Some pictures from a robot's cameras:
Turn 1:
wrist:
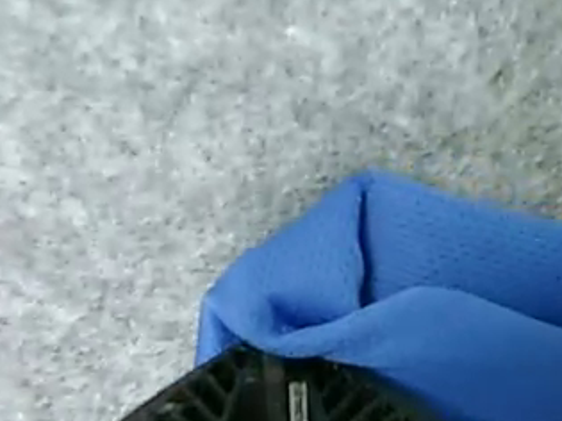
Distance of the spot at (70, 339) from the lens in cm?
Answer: 12
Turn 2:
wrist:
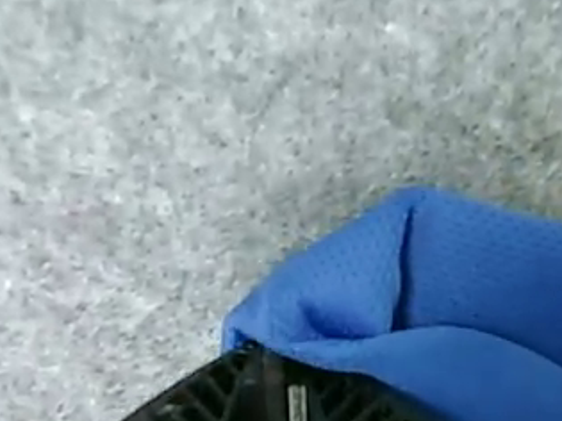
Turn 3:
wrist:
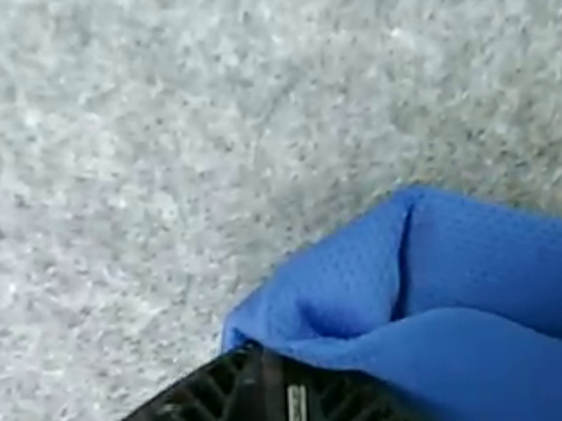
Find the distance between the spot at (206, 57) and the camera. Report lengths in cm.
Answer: 11
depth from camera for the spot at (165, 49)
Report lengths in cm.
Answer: 11
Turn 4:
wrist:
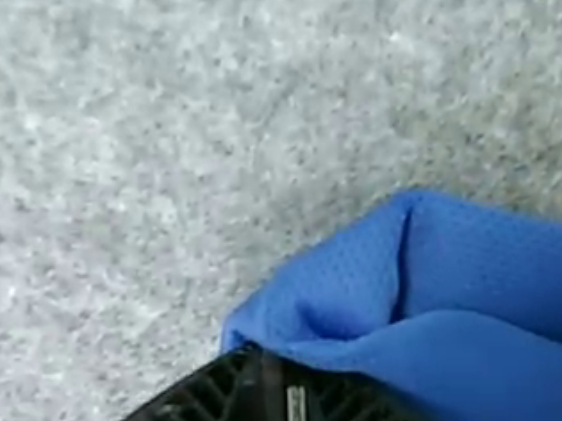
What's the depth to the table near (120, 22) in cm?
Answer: 11
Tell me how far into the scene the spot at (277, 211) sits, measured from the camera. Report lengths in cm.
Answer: 11
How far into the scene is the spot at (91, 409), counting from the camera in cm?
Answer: 12
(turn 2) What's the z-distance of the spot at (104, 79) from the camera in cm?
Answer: 11
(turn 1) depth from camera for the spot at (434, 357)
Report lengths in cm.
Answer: 11
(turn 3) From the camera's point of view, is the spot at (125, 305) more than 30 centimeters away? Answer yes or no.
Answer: no
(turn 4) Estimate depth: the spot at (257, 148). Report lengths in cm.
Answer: 11
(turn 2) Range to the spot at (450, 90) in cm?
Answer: 11
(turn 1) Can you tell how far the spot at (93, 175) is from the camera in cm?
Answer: 11
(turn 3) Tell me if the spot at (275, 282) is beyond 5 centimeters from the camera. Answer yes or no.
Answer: yes
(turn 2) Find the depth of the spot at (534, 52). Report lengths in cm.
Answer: 11
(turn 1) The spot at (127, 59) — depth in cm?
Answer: 11
